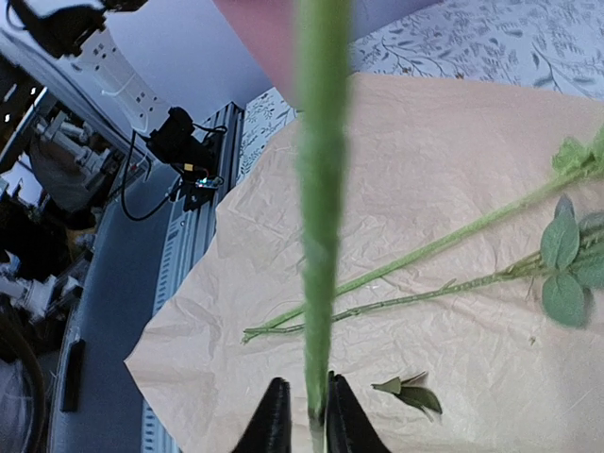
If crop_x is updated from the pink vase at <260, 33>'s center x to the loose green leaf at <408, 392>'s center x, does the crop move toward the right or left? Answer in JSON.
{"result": "right"}
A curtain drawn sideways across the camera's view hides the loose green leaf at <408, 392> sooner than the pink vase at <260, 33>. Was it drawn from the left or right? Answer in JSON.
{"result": "right"}
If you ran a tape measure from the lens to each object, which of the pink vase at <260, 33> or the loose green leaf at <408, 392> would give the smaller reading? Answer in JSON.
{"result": "the loose green leaf"}
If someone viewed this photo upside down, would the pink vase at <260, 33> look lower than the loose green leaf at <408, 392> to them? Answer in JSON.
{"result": "yes"}
